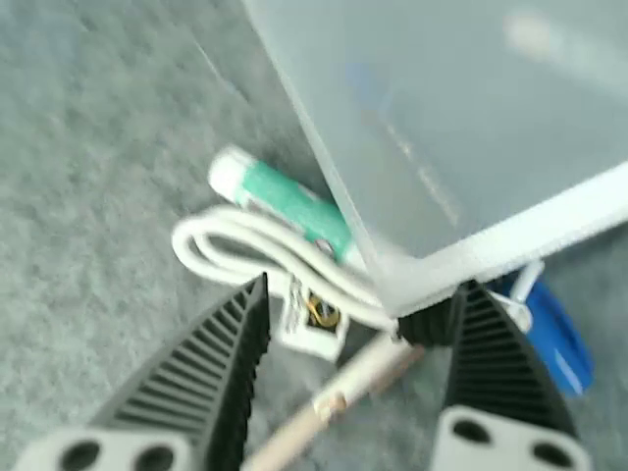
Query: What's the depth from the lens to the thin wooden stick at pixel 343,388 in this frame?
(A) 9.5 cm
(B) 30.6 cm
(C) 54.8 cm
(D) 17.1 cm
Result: D
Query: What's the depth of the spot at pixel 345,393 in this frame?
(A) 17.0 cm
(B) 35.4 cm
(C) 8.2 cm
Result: A
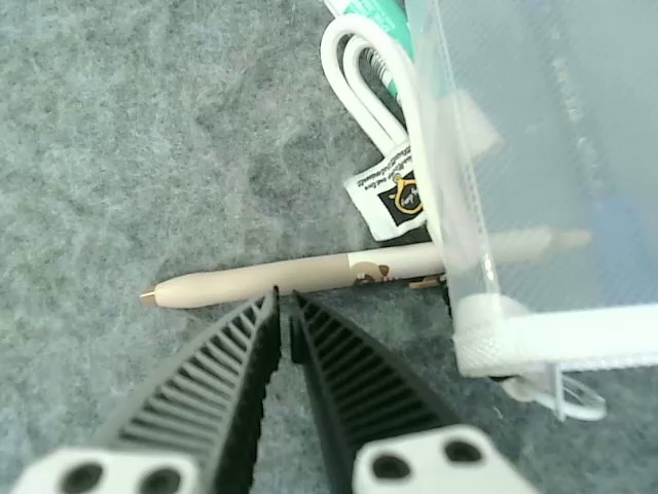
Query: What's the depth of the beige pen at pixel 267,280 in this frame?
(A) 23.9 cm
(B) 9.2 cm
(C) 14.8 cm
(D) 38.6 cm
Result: C
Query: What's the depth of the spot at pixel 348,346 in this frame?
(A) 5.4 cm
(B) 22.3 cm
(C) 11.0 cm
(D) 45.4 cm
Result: C
